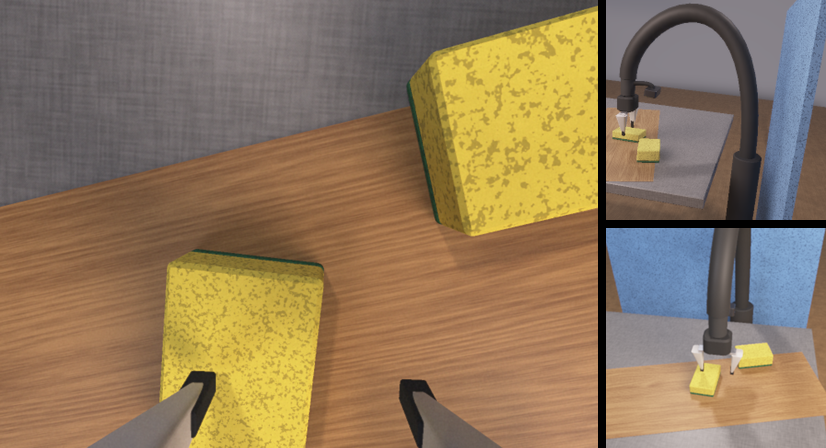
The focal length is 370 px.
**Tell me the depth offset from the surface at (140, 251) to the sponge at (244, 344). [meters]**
Estimated -0.029m.

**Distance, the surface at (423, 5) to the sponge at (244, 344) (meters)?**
They're about 0.159m apart.

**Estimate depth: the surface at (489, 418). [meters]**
Somewhere near 0.176m.

